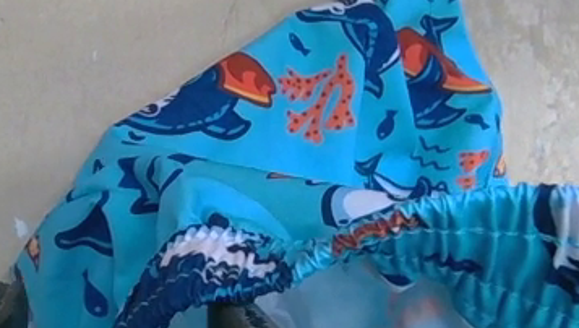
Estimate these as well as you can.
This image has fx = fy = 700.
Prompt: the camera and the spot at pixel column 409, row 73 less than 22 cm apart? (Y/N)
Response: N

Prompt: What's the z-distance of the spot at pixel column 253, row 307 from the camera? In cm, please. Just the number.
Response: 12.5

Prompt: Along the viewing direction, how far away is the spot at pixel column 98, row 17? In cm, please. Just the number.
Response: 29.2

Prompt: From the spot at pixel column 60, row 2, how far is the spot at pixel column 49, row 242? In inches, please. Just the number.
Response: 4.1

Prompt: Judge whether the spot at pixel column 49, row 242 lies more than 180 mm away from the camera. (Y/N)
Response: Y

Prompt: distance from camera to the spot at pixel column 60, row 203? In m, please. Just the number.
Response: 0.260

